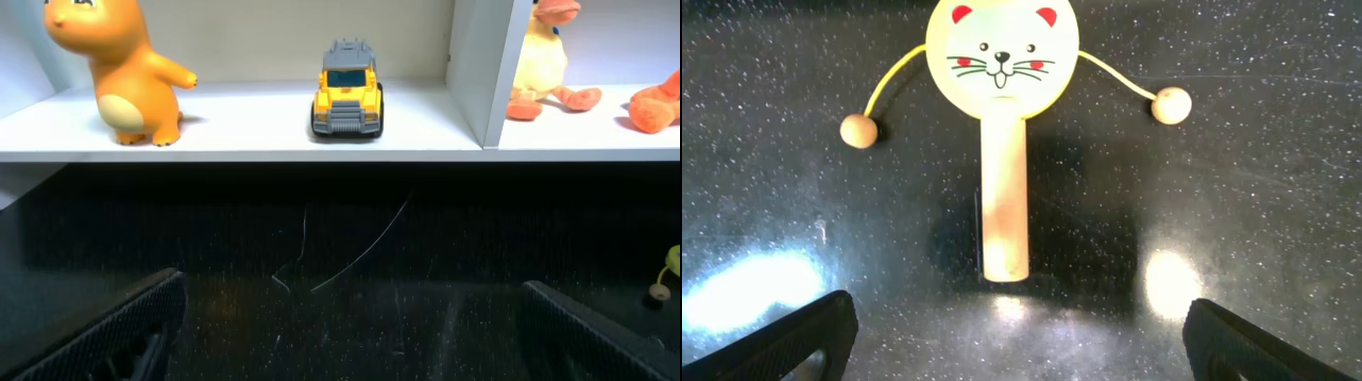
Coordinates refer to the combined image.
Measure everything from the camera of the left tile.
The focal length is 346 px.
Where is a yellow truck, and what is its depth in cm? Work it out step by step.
Pixel: (347, 94)
Edges: (318, 86), (380, 88)
Span in pixels = sqrt((380 - 318)^2 + (88 - 86)^2) = 62 px
Physical span: about 5.4 cm
Distance from the camera = focal length * physical span / span in pixels = 346 * 5.4 / 62 = 30.1 cm
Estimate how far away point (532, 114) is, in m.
0.31
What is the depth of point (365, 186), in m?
0.41
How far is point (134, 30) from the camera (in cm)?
26.8
